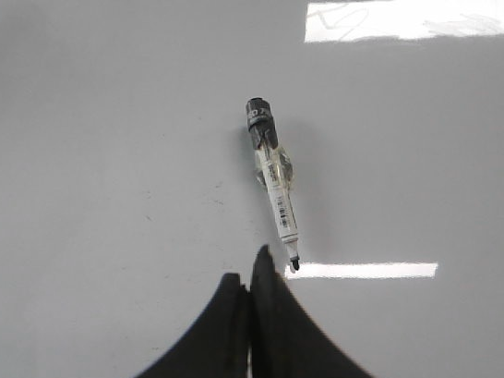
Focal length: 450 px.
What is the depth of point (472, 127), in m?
0.38
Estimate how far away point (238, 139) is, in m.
0.38
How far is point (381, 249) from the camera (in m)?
0.36
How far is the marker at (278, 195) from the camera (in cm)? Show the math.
Actual size: about 13.5 cm
Opposite edges: (260, 98), (293, 269)
Apparent size = sqrt((293 - 260)^2 + (269 - 98)^2) = 174 px
Distance from the camera = focal length * actual size / apparent size = 450 * 13.5 / 174 = 34.9 cm
